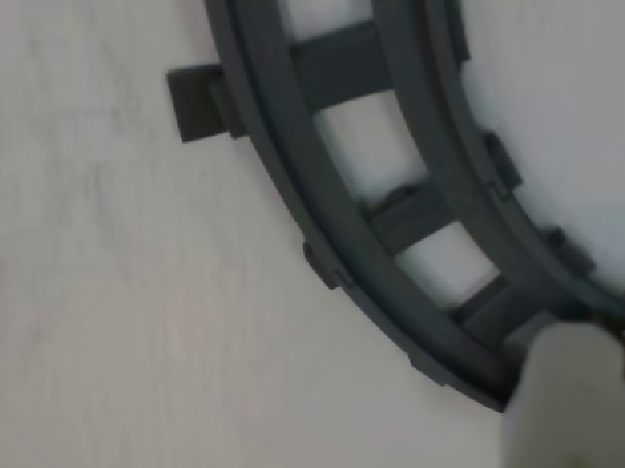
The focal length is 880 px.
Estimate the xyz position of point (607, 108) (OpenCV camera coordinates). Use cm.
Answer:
(4.2, -1.8, 12.2)

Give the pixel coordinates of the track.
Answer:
[335, 68]

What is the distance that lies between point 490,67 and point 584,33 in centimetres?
1.4

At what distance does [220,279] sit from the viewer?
5.15 inches

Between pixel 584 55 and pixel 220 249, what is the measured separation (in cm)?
5.9

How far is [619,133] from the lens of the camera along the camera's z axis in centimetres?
12.5

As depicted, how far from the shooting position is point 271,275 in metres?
0.13

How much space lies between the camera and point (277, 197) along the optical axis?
0.406 ft

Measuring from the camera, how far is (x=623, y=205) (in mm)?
131

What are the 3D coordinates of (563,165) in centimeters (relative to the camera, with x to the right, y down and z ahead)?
(3.7, -1.0, 12.7)

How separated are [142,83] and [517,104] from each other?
0.05 meters

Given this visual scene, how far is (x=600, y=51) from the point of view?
0.12m

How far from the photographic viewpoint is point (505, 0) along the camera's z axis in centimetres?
11.3

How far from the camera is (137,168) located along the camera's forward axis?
120mm
